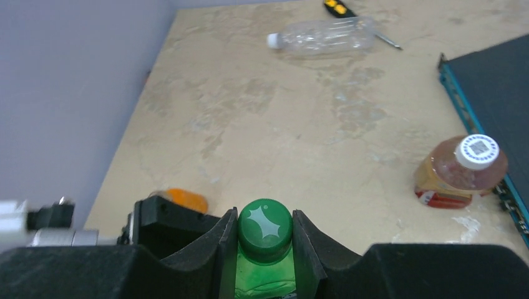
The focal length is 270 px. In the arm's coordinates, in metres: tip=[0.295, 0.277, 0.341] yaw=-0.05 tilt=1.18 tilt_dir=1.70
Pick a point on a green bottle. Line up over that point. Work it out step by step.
Green bottle: at (265, 280)
Going straight down, the gripper lands at: (264, 219)
Error right in the image ≈ 0.000 m
Error up in the image ≈ -0.030 m
Image right, in the arm's axes = (cos(yaw), sin(yaw)) = (cos(-0.05), sin(-0.05)) = (0.999, -0.050)
Image up, in the arm's axes = (-sin(yaw), cos(yaw)) = (0.050, 0.999)
Move = error right · image right + error up · image up = 0.000 · (0.999, -0.050) + (-0.030) · (0.050, 0.999) = (-0.002, -0.030) m
New position = tip + move = (0.295, 0.277) + (-0.002, -0.030) = (0.293, 0.247) m
Distance to move = √((-0.002)² + (-0.030)²) = 0.030 m
Lined up before the move (within 0.02 m)? 0.030 ≥ 0.02, so no
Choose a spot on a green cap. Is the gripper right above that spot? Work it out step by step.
Green cap: at (265, 218)
Going straight down, the gripper lands at: (264, 219)
Error right in the image ≈ 0.007 m
Error up in the image ≈ -0.003 m
Image right, in the arm's axes = (cos(yaw), sin(yaw)) = (cos(-0.05), sin(-0.05)) = (0.999, -0.050)
Image up, in the arm's axes = (-sin(yaw), cos(yaw)) = (0.050, 0.999)
Move = error right · image right + error up · image up = 0.007 · (0.999, -0.050) + (-0.003) · (0.050, 0.999) = (0.007, -0.003) m
New position = tip + move = (0.295, 0.277) + (0.007, -0.003) = (0.302, 0.274) m
Distance to move = √(0.007² + (-0.003)²) = 0.008 m
Lined up (within 0.02 m)? 0.008 < 0.02, so yes
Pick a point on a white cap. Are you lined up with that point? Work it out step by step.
White cap: at (478, 149)
Going straight down, the gripper lands at: (264, 219)
Error right in the image ≈ 0.150 m
Error up in the image ≈ 0.074 m
Image right, in the arm's axes = (cos(yaw), sin(yaw)) = (cos(-0.05), sin(-0.05)) = (0.999, -0.050)
Image up, in the arm's axes = (-sin(yaw), cos(yaw)) = (0.050, 0.999)
Move = error right · image right + error up · image up = 0.150 · (0.999, -0.050) + 0.074 · (0.050, 0.999) = (0.154, 0.066) m
New position = tip + move = (0.295, 0.277) + (0.154, 0.066) = (0.449, 0.343) m
Distance to move = √(0.154² + 0.066²) = 0.168 m
Lined up (within 0.02 m)? 0.168 ≥ 0.02, so no
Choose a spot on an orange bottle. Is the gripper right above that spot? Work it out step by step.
Orange bottle: at (191, 200)
Going straight down, the gripper lands at: (264, 219)
Error right in the image ≈ -0.263 m
Error up in the image ≈ 0.093 m
Image right, in the arm's axes = (cos(yaw), sin(yaw)) = (cos(-0.05), sin(-0.05)) = (0.999, -0.050)
Image up, in the arm's axes = (-sin(yaw), cos(yaw)) = (0.050, 0.999)
Move = error right · image right + error up · image up = -0.263 · (0.999, -0.050) + 0.093 · (0.050, 0.999) = (-0.258, 0.106) m
New position = tip + move = (0.295, 0.277) + (-0.258, 0.106) = (0.037, 0.383) m
Distance to move = √((-0.258)² + 0.106²) = 0.279 m
Lined up (within 0.02 m)? 0.279 ≥ 0.02, so no
